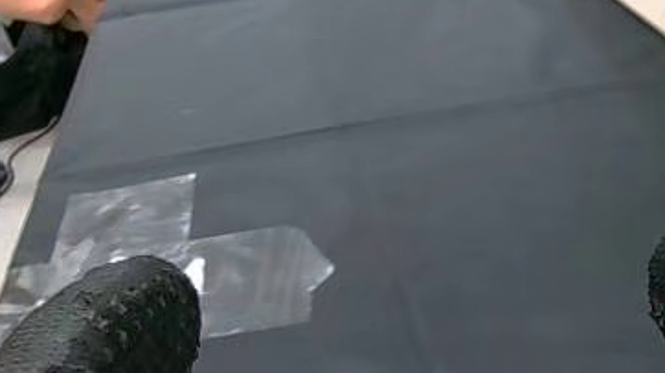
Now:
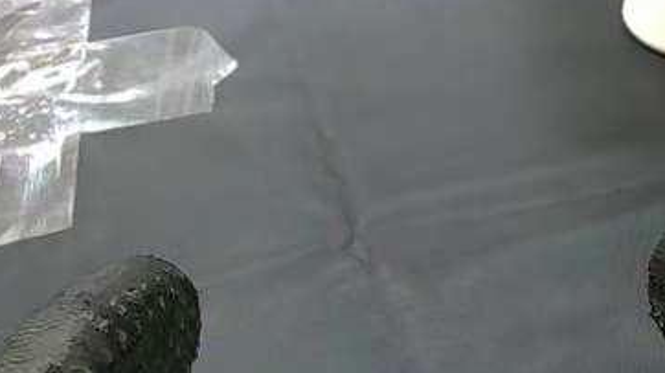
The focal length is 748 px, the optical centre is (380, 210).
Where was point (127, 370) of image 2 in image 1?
on the gripper
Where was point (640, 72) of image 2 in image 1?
out of view
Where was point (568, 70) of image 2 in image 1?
out of view
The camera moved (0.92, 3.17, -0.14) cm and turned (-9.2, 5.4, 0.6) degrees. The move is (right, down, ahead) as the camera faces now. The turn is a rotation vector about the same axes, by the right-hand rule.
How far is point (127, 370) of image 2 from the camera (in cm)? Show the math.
Same point in image 1: it moves with the camera, so can't triangulate
Depth ≈ 7.8 cm
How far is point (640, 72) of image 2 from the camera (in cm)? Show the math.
Same point in image 1: out of view, so can't triangulate
Depth ≈ 26.5 cm
